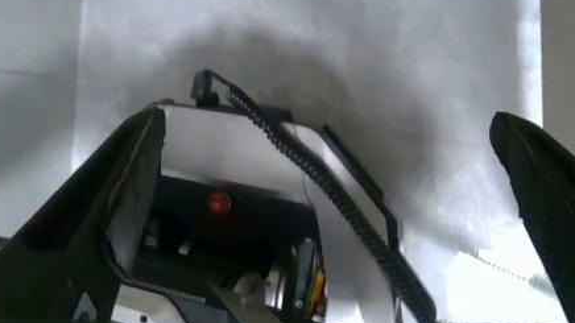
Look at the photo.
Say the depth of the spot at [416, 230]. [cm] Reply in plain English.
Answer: The z-distance from the camera to the spot at [416, 230] is 75.1 centimetres.
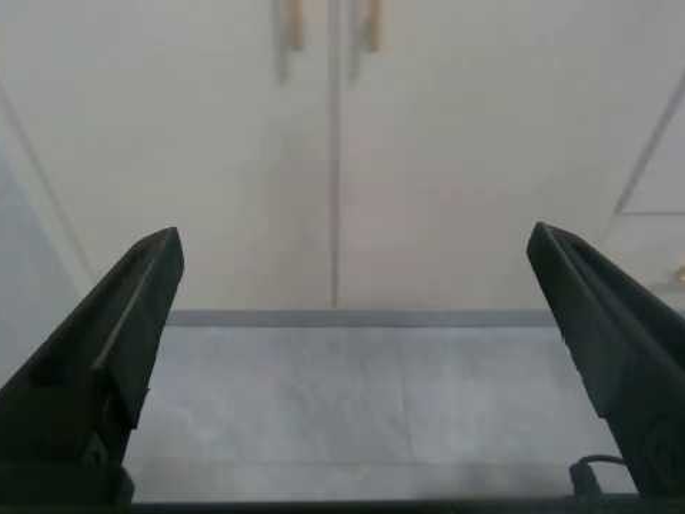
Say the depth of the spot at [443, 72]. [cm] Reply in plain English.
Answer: The z-distance from the camera to the spot at [443, 72] is 54.8 centimetres.
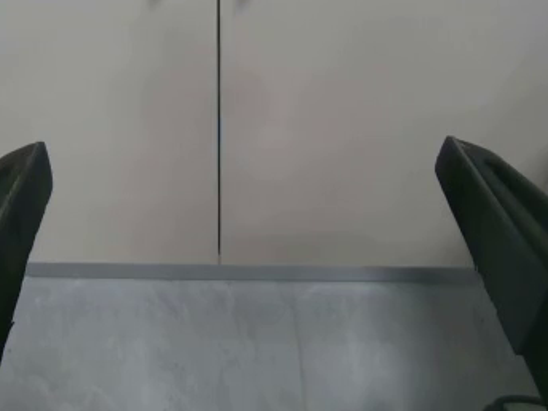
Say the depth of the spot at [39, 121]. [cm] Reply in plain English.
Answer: The z-distance from the camera to the spot at [39, 121] is 56.0 centimetres.
